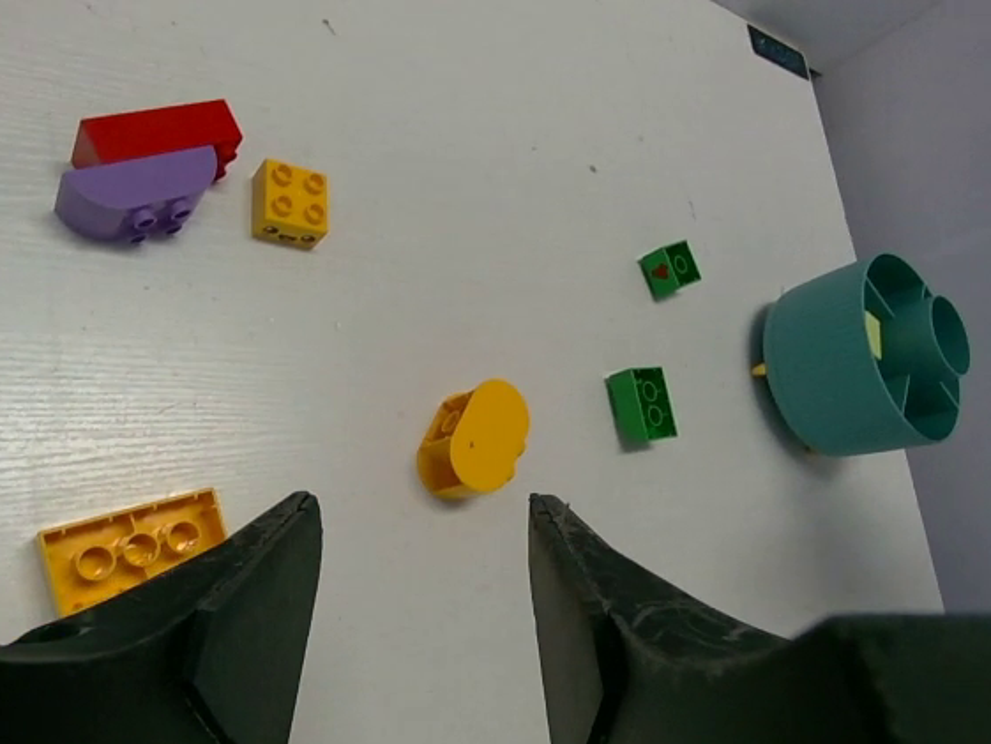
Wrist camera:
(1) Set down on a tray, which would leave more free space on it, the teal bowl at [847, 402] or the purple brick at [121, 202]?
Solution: the purple brick
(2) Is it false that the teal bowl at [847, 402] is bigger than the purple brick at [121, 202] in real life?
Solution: no
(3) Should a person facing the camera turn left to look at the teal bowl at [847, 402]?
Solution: yes
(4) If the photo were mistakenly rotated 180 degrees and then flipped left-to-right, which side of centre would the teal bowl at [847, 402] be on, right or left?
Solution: right
